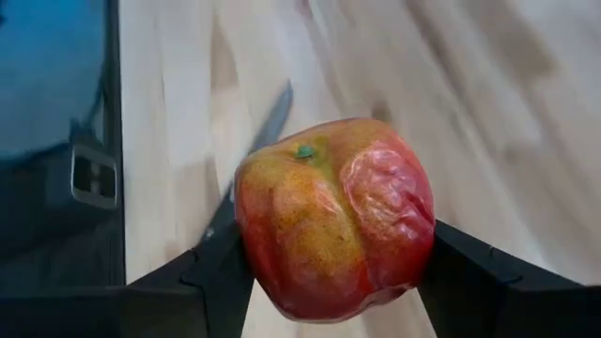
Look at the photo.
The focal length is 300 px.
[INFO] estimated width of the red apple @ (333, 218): 2 inches
